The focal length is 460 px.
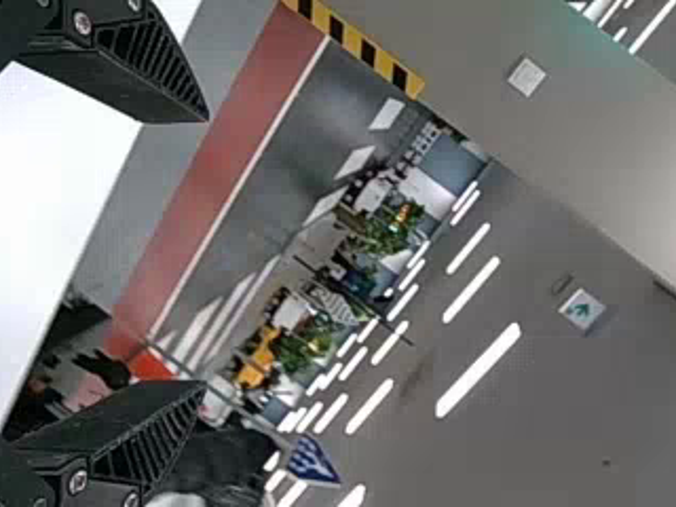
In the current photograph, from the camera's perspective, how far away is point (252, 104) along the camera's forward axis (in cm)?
289.3

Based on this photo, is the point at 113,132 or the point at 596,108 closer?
the point at 113,132

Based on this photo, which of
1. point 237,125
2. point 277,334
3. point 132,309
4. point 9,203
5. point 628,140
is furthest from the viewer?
point 277,334

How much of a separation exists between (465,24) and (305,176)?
3486 millimetres

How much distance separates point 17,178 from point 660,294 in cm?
325.0

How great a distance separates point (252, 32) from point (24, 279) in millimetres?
1937

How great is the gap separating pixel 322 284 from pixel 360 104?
6.648 meters

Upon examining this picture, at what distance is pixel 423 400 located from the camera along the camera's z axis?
5448 millimetres

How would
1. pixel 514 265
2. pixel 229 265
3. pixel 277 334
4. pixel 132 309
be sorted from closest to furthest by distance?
pixel 132 309, pixel 229 265, pixel 514 265, pixel 277 334

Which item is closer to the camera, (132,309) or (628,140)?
(628,140)

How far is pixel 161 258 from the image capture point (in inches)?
132.55

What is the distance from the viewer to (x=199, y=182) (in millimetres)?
2989

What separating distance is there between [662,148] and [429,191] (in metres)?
11.535

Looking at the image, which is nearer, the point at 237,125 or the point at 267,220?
the point at 237,125

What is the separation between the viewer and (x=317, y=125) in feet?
14.352

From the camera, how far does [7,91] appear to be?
0.377 meters

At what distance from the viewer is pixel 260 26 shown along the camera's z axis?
221.5 centimetres

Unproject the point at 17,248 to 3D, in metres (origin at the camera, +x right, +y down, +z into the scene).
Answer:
(-0.342, -0.006, 0.515)

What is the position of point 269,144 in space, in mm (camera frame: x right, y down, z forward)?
(-533, -860, 3653)

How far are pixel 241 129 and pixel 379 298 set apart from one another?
9329 millimetres

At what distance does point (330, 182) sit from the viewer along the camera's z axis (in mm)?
7037

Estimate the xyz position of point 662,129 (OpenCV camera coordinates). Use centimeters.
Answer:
(143.9, -55.1, 190.3)

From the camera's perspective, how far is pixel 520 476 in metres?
2.826
